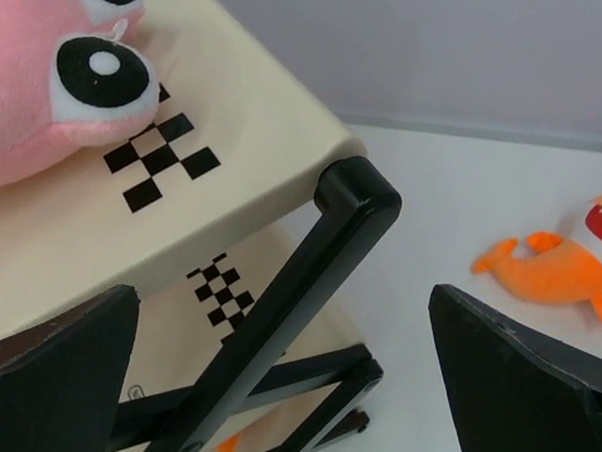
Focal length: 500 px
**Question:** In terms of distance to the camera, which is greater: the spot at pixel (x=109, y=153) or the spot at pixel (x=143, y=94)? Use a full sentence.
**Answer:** Of the pair the spot at pixel (x=109, y=153) and the spot at pixel (x=143, y=94), the one farther out is the spot at pixel (x=109, y=153).

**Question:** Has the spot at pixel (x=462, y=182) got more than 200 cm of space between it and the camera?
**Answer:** no

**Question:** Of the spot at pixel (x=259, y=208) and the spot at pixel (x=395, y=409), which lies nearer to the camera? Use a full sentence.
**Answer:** Of the spot at pixel (x=259, y=208) and the spot at pixel (x=395, y=409), the lower depth value goes to the spot at pixel (x=259, y=208).

